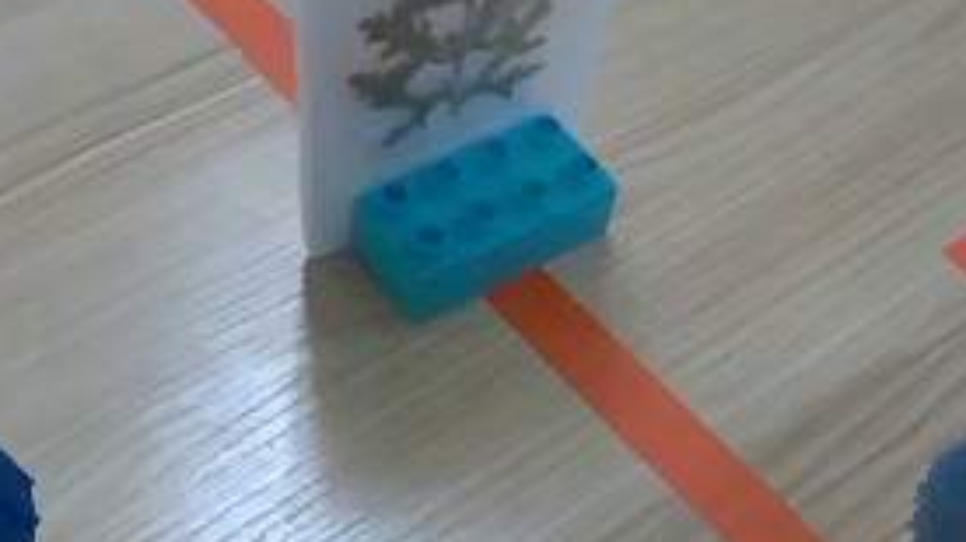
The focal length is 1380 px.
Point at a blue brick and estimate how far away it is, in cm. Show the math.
Pixel: (519, 197)
Endpoints: (369, 268), (595, 165)
Size in the image = √((595 − 369)² + (268 − 165)²) = 248 px
Real size ≈ 6.6 cm
Depth = focal length × real size ÷ size in the image = 1380 × 6.6 ÷ 248 = 36.7 cm
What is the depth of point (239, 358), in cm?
35.0
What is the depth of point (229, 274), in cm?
36.4
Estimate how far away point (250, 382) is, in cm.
34.6
